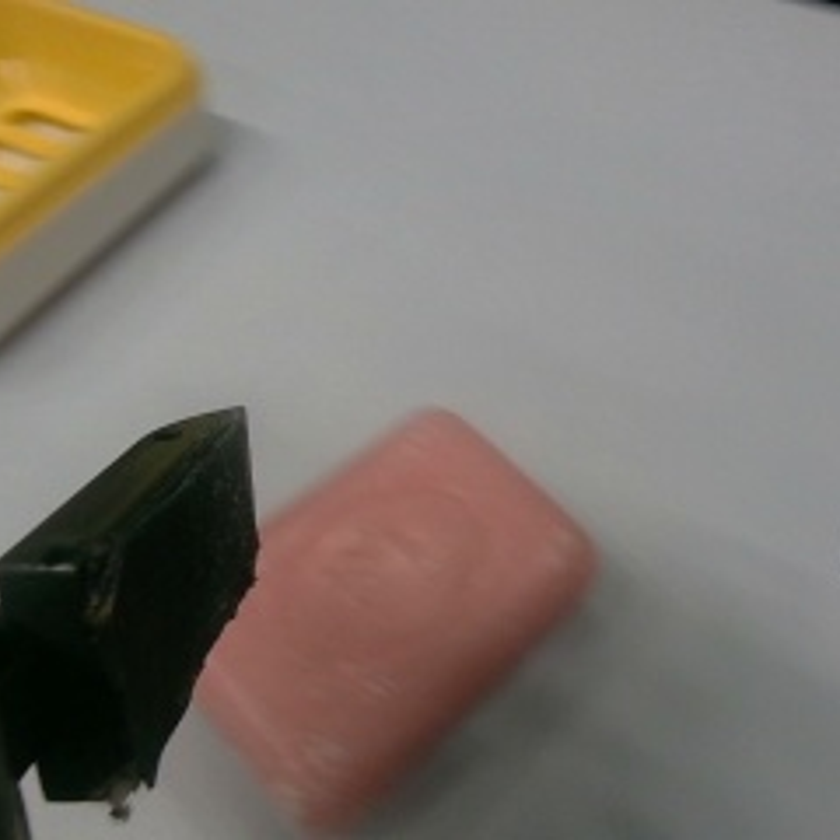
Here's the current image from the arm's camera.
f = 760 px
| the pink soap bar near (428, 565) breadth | 51 millimeters |
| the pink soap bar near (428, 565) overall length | 72 millimeters |
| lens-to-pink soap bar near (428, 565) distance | 143 millimeters |
